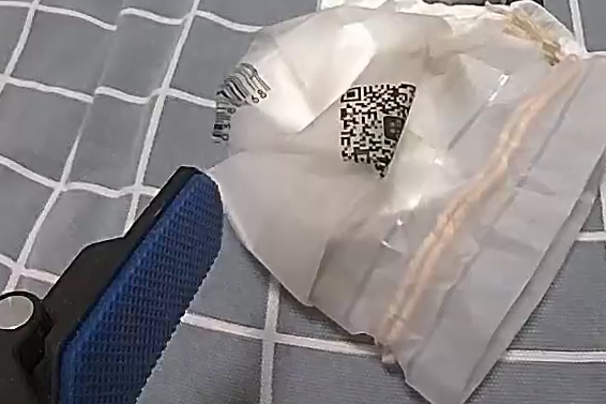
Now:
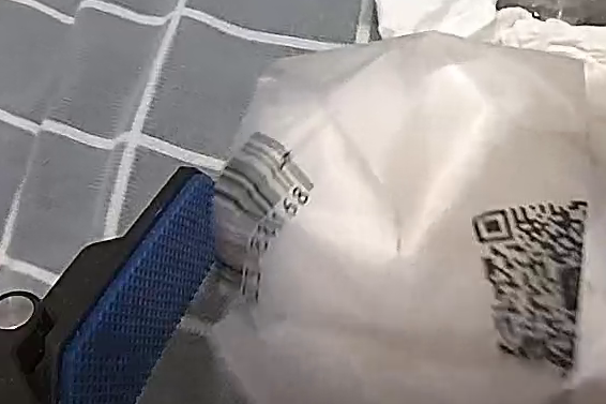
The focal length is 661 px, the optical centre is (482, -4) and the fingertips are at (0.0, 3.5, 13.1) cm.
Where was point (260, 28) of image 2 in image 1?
[249, 23]
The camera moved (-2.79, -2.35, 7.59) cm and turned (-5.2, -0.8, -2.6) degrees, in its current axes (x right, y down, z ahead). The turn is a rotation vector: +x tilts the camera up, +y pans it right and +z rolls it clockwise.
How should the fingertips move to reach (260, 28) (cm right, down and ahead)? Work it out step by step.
Same point in image 1: (249, 23)
Lens distortion: small
Without the rotation = (249, 23) rotated by (5.2, 0.8, 2.6) degrees = (259, -47)
Disparity in y = -47 - 28 = -75 px
Pixels from centre = -47 - (-4) = -43 px
Depth = (focal length × move down - pixels from centre × move ahead) / disparity = (661 × (-2.35) - (-43) × 7.59) / (-75) = (-1553.35 - (-326.37)) / (-75) = -1226.98 / (-75) = 16.4 cm
Right of the camera ≈ -5.7 cm
Down from the camera ≈ 0.8 cm
From the fingertips = (right, down, depth) - fingertips = (-5.7, 0.8, 16.4) - (0.0, 3.5, 13.1) = (-5.7, -2.7, 3.3) cm
Would the fingertips close on that exact spot? no
